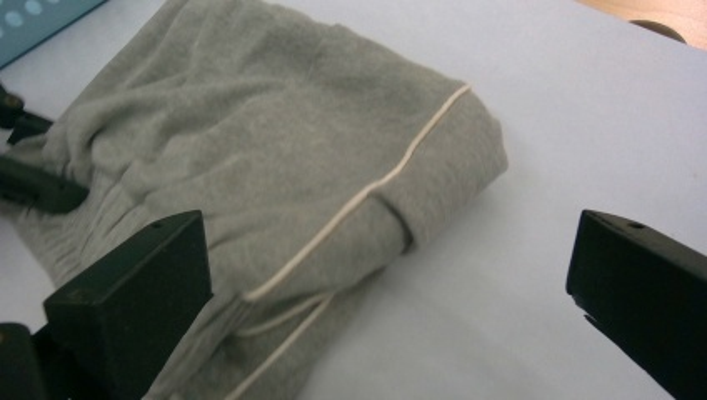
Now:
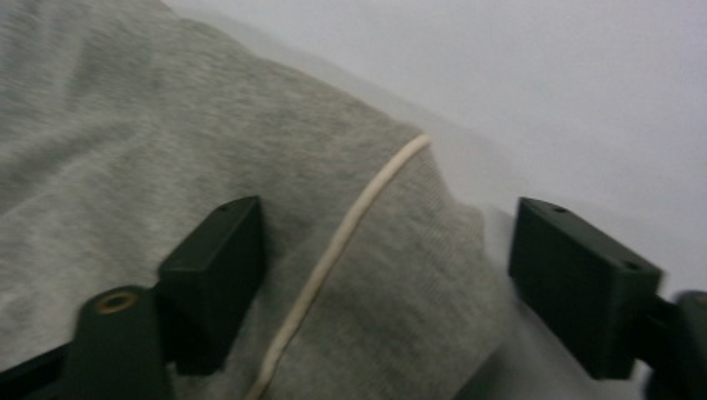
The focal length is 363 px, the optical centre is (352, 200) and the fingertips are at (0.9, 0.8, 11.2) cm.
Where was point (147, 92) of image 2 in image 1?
[297, 64]
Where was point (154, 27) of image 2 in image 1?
[319, 27]
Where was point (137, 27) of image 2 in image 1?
[308, 26]
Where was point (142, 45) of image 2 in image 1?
[311, 35]
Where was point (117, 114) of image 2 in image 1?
[272, 76]
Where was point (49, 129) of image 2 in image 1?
[223, 82]
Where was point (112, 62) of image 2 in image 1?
[281, 45]
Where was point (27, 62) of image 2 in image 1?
[218, 43]
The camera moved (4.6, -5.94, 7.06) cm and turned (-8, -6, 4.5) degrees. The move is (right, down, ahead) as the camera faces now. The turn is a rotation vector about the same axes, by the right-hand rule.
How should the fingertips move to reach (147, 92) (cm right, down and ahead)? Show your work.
Match in image 1: (297, 64)
Lens distortion: small
Corrected for the turn = (297, 64) rotated by (8, 6, -4.5) degrees = (320, 8)
Shift in x = 320 - 147 = 173 px
Pixels from centre = 320 - 352 = -32 px
Depth = (focal length · move right - pixels from centre · move ahead) / shift = (363 · 4.6 - (-32) · 7.06) / 173 = (1669.8 - (-225.92)) / 173 = 1895.72 / 173 = 11.0 cm
Right of the camera = (x - centre x) · depth / focal length = (147 - 352) · 11.0 / 363 = -6.2 cm
Down from the camera = (y - centre y) · depth / focal length = (92 - 200) · 11.0 / 363 = -3.3 cm
Offset = (right, down, depth) - fingertips = (-6.2, -3.3, 11.0) - (0.9, 0.8, 11.2) = (-7.1, -4.1, -0.2) cm
Between the fingers? no
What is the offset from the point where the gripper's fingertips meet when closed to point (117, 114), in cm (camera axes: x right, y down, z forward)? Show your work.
Match in image 1: (272, 76)
Lens distortion: small
Corrected for the turn = (272, 76) rotated by (8, 6, -4.5) degrees = (296, 25)
Shift in x = 296 - 117 = 179 px
Pixels from centre = 296 - 352 = -56 px
Depth = (focal length · move right - pixels from centre · move ahead) / shift = (363 · 4.6 - (-56) · 7.06) / 179 = (1669.8 - (-395.36)) / 179 = 2065.16 / 179 = 11.5 cm
Right of the camera = (x - centre x) · depth / focal length = (117 - 352) · 11.5 / 363 = -7.4 cm
Down from the camera = (y - centre y) · depth / focal length = (114 - 200) · 11.5 / 363 = -2.7 cm
Offset = (right, down, depth) - fingertips = (-7.4, -2.7, 11.5) - (0.9, 0.8, 11.2) = (-8.3, -3.5, 0.3) cm
Between the fingers? no
